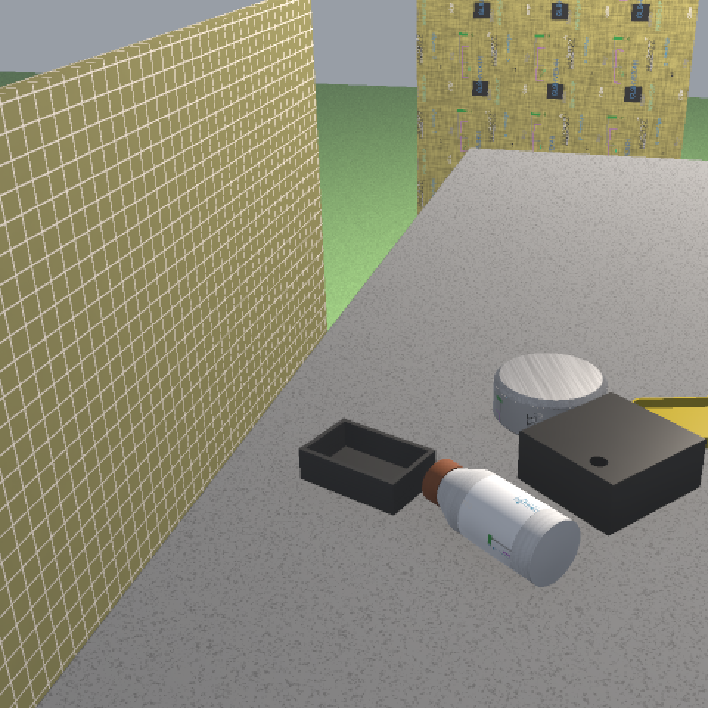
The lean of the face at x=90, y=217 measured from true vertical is 0 degrees.
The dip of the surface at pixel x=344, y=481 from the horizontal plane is 90 degrees.
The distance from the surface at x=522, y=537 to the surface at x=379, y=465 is 156 millimetres.
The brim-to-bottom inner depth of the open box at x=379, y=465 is 21 millimetres.
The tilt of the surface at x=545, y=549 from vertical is 1 degree.
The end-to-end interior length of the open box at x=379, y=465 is 72 millimetres.
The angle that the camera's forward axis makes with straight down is 64 degrees.
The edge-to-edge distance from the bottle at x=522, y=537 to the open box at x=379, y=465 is 15 millimetres.
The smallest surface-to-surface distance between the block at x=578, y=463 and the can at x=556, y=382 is 6 millimetres.
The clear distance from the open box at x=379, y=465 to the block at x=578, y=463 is 56 millimetres.
